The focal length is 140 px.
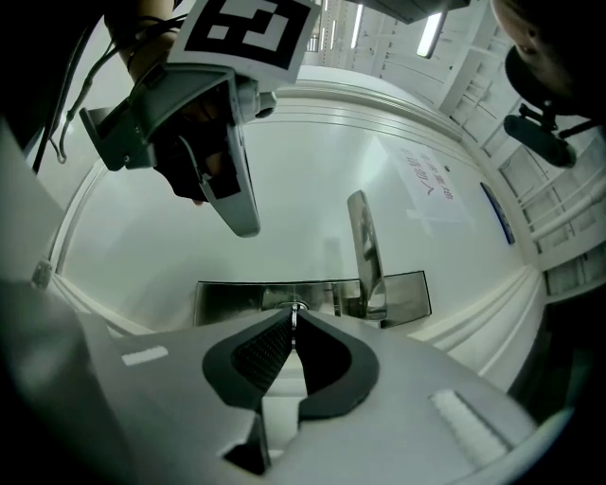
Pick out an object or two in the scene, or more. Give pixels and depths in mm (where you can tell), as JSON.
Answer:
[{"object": "handle", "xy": [365, 249], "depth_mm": 129}, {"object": "lock", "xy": [270, 300], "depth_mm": 159}, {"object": "key", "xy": [294, 312]}]

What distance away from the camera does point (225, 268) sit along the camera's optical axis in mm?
177

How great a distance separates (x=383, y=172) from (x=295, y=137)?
0.224 metres

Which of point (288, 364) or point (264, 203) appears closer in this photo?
point (288, 364)

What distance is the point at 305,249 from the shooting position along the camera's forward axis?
194 mm

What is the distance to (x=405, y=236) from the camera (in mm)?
210

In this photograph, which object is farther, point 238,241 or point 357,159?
point 357,159

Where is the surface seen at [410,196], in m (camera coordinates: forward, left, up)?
(0.250, -0.227, 0.088)

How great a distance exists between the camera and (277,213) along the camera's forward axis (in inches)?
8.49

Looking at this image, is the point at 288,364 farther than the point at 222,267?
No

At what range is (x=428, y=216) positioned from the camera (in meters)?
0.232

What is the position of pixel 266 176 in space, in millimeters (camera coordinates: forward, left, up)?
(248, 65, 115)

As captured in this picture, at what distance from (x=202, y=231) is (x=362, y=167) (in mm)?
328

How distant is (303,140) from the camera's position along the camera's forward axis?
0.305 m

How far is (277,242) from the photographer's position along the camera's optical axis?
0.197 meters

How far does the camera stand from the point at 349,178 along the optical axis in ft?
0.840

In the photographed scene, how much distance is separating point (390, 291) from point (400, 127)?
622mm

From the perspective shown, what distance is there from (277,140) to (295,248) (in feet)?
0.905
